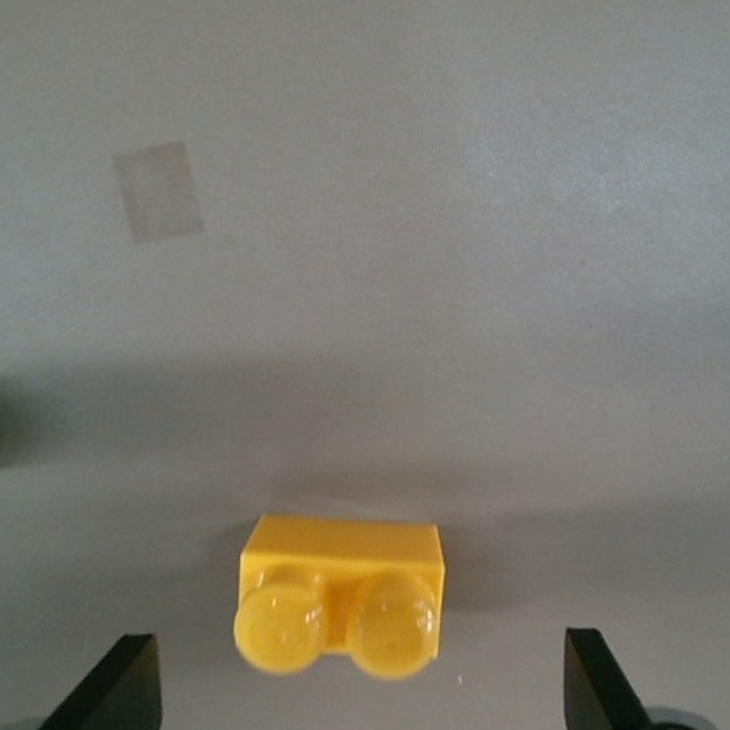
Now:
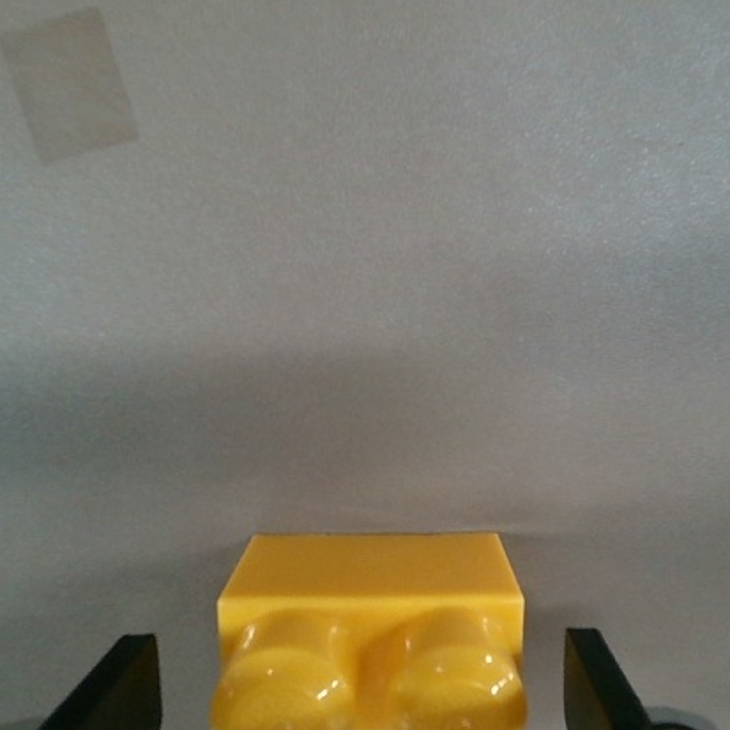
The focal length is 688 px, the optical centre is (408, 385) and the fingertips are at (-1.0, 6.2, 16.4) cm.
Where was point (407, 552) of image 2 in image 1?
[370, 533]
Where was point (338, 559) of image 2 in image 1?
[322, 534]
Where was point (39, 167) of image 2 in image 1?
[133, 245]
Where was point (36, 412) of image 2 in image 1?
[113, 415]
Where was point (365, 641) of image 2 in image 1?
[337, 586]
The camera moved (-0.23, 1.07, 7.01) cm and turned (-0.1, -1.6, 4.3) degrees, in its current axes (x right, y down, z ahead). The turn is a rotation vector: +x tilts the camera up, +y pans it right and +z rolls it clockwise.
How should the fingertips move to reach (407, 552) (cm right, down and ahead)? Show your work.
Match in image 1: (370, 533)
Lens distortion: small
Corrected for the turn = (370, 533) rotated by (0.1, 1.6, -4.3) degrees = (400, 533)
Parallax in y = 533 − 552 = -19 px
Pixels from centre = 533 − 385 = 148 px
Depth = (focal length × move down − pixels from centre × move ahead) ÷ parallax = (688 × 1.07 − 148 × 7.01) ÷ (-19) = (736.16 − 1037.48) ÷ (-19) = -301.32 ÷ (-19) = 15.9 cm
Right of the camera = (x − centre x) × depth ÷ focal length = (407 − 408) × 15.9 ÷ 688 = 0.0 cm
Down from the camera = (y − centre y) × depth ÷ focal length = (552 − 385) × 15.9 ÷ 688 = 3.9 cm
From the fingertips = (right, down, depth) − fingertips = (0.0, 3.9, 15.9) − (-1.0, 6.2, 16.4) = (1.0, -2.3, -0.5) cm
Is that point where the fingertips would close? no
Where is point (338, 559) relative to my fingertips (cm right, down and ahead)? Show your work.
Match in image 1: (322, 534)
Lens distortion: small
Corrected for the turn = (322, 534) rotated by (0.1, 1.6, -4.3) degrees = (353, 538)
Parallax in y = 538 − 559 = -21 px
Pixels from centre = 538 − 385 = 153 px
Depth = (focal length × move down − pixels from centre × move ahead) ÷ parallax = (688 × 1.07 − 153 × 7.01) ÷ (-21) = (736.16 − 1072.53) ÷ (-21) = -336.37 ÷ (-21) = 16.0 cm
Right of the camera = (x − centre x) × depth ÷ focal length = (338 − 408) × 16.0 ÷ 688 = -1.6 cm
Down from the camera = (y − centre y) × depth ÷ focal length = (559 − 385) × 16.0 ÷ 688 = 4.0 cm
From the fingertips = (right, down, depth) − fingertips = (-1.6, 4.0, 16.0) − (-1.0, 6.2, 16.4) = (-0.6, -2.2, -0.4) cm
Is that point where the fingertips would close? no
